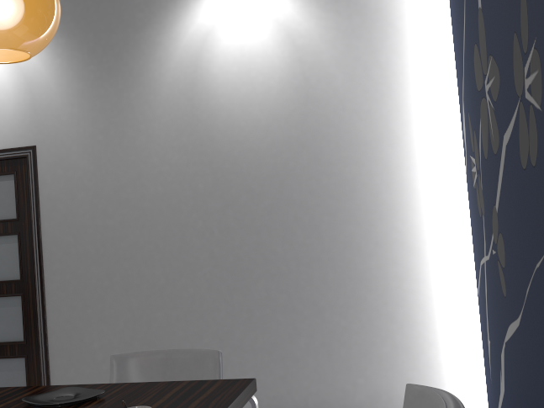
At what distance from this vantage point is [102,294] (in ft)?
17.3

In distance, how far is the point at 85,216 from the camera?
5.30 meters

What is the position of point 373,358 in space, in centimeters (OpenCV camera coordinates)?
(66, 101, 495)

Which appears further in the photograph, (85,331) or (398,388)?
(85,331)

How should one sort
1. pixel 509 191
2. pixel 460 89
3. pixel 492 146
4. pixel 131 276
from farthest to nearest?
pixel 131 276 → pixel 460 89 → pixel 492 146 → pixel 509 191

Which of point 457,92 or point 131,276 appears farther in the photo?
point 131,276

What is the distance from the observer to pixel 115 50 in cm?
530

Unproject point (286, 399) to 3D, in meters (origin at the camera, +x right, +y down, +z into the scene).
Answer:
(0.09, 1.31, 5.03)

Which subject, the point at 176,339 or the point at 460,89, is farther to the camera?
the point at 176,339

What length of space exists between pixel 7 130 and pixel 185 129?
53.8 inches

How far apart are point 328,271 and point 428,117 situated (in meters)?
1.21

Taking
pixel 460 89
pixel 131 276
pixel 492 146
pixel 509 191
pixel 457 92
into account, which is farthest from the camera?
pixel 131 276

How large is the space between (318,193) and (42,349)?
2280 mm

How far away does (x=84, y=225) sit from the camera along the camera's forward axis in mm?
5302

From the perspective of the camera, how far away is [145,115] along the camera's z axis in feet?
17.2

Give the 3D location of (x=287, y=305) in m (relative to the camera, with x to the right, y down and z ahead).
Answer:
(0.11, 0.68, 5.05)

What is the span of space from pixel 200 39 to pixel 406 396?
11.6 ft

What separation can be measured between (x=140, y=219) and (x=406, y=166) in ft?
6.12

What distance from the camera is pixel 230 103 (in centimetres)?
515

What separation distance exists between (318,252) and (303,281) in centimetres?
22

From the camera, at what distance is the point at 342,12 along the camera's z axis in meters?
5.04

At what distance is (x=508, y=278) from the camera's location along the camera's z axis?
10.5ft

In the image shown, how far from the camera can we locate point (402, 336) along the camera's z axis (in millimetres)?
4921
